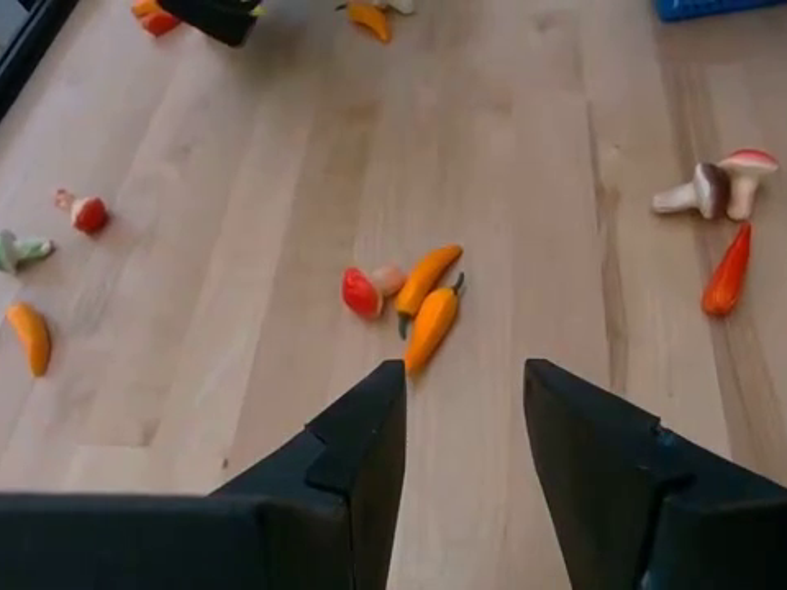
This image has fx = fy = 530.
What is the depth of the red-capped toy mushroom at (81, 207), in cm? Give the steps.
Actual size ≈ 3.7 cm
Edges: (62, 188), (100, 227)
Apparent size = √((100 − 62)² + (227 − 188)²) = 54 px
Distance from the camera = focal length × actual size / apparent size = 530 × 3.7 / 54 = 36.3 cm
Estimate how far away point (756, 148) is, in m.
0.296
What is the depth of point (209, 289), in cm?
32.5
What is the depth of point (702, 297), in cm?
25.8
